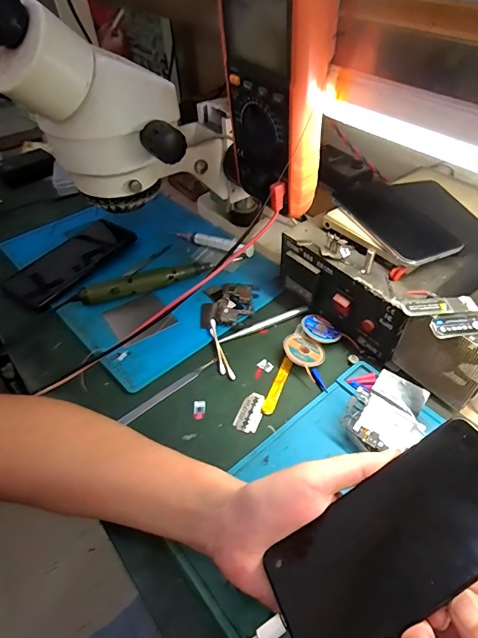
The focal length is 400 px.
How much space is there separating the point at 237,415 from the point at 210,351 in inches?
3.38

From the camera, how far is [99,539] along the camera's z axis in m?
0.987

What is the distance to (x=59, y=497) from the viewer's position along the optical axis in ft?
0.953

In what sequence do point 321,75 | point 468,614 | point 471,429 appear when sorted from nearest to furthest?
point 468,614, point 471,429, point 321,75

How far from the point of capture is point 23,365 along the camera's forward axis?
435mm

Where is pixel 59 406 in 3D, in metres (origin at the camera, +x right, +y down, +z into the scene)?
(-0.144, 0.071, 0.331)

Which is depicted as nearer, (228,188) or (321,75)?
(321,75)

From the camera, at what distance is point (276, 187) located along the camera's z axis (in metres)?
0.341

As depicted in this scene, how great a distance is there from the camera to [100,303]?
1.582ft

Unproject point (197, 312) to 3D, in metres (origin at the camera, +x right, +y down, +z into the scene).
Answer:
(-0.048, -0.008, 0.474)

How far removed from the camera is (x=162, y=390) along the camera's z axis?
0.402 m

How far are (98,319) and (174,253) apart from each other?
14.4cm

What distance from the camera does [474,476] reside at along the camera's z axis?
0.223 m

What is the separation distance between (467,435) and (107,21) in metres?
1.801

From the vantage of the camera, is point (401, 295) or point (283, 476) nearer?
point (283, 476)

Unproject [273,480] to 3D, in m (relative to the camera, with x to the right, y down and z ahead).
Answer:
(0.023, 0.105, 0.256)

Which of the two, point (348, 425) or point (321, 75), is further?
point (348, 425)

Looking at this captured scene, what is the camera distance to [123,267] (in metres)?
0.539

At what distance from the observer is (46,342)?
450 mm

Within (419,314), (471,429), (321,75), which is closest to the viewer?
(471,429)

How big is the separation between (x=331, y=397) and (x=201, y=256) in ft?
0.891

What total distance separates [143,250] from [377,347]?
1.128ft

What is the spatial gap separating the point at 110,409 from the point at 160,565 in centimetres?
15.1
